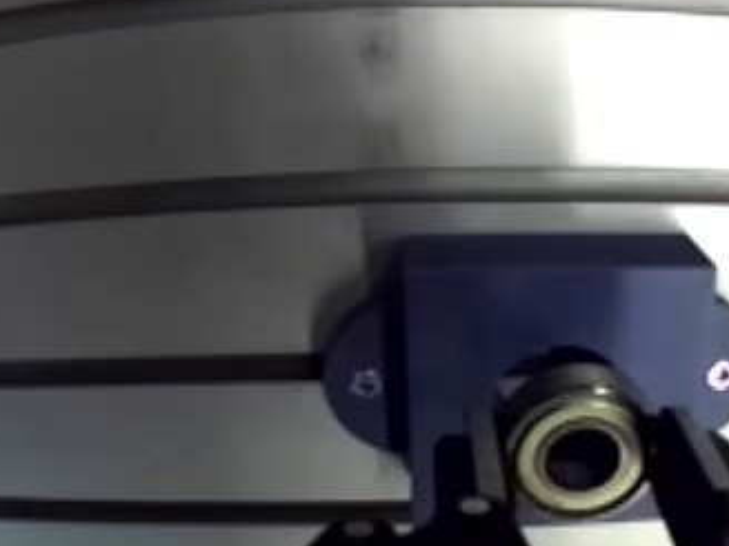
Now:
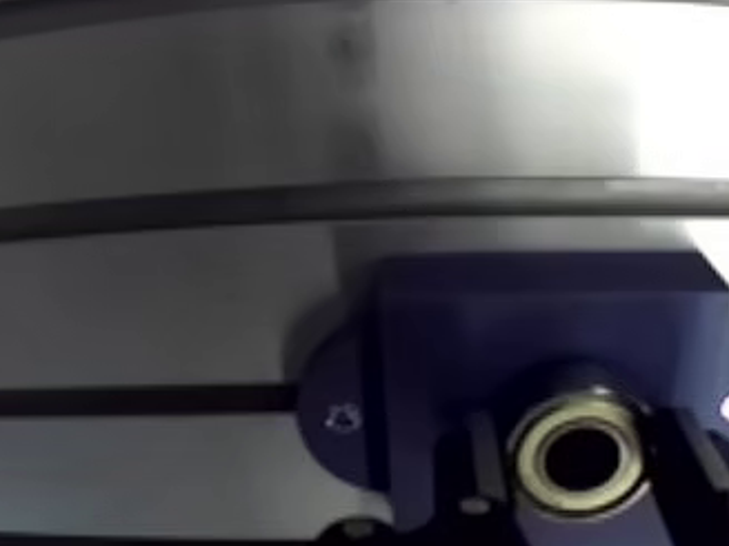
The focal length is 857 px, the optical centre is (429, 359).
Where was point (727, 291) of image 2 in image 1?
[711, 268]
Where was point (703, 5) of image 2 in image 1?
[689, 15]
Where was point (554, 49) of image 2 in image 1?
[558, 54]
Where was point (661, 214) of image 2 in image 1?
[652, 201]
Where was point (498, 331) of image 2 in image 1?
[509, 301]
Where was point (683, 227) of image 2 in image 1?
[672, 212]
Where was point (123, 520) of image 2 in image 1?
[155, 484]
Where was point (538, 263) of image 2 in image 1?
[543, 242]
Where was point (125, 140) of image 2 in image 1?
[172, 130]
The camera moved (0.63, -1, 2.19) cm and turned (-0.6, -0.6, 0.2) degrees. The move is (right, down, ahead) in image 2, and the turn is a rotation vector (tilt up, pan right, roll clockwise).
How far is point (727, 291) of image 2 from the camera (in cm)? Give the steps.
Same point in image 1: (711, 268)
Lens distortion: too large to triangulate
Depth by eye ≈ 17.3 cm
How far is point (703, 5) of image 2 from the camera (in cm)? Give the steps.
Same point in image 1: (689, 15)
Lens distortion: too large to triangulate
Depth by eye ≈ 16.7 cm
